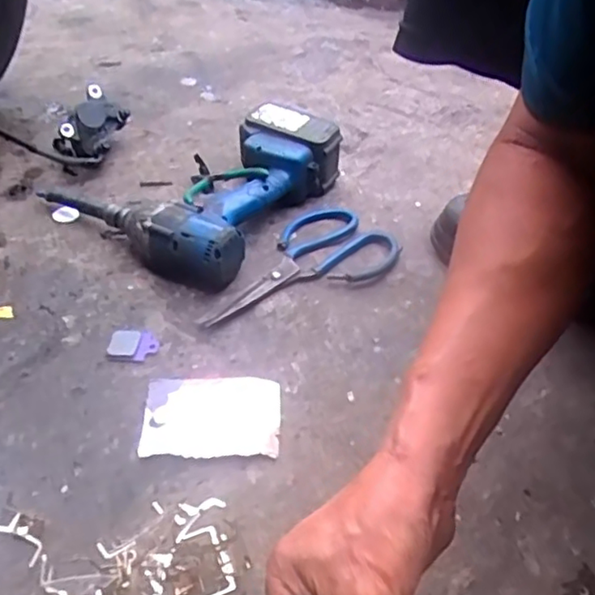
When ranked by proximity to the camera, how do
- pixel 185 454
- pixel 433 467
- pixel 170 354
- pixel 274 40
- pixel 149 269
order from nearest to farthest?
pixel 433 467 < pixel 185 454 < pixel 170 354 < pixel 149 269 < pixel 274 40

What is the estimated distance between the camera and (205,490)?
0.457m

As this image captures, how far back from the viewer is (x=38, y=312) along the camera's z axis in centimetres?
58.3

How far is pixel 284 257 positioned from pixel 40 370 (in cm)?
24.9

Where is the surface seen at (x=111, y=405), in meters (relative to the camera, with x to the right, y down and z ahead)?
(-0.152, 0.088, 0.508)

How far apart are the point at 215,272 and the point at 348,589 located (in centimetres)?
36.4

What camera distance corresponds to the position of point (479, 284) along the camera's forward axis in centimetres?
33.7

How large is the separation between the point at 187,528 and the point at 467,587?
0.193 meters

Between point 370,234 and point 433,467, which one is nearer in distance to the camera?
point 433,467

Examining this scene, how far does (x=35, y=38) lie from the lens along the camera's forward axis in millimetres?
995

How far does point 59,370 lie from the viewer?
0.536 m

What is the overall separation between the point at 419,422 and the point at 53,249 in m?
0.463

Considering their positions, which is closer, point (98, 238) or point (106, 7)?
point (98, 238)

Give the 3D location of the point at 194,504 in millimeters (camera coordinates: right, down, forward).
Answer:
(-74, 149, 448)

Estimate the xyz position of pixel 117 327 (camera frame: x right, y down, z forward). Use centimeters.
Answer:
(-16.2, 2.7, 56.3)

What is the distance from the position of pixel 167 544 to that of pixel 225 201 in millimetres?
337

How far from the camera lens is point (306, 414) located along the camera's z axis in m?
0.506

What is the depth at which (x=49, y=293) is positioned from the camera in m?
0.597

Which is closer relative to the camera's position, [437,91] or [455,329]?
[455,329]

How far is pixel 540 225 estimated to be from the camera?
0.334 meters

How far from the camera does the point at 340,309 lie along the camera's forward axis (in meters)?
0.589

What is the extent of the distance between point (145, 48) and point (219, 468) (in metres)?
0.721

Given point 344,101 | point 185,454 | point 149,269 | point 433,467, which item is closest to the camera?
point 433,467
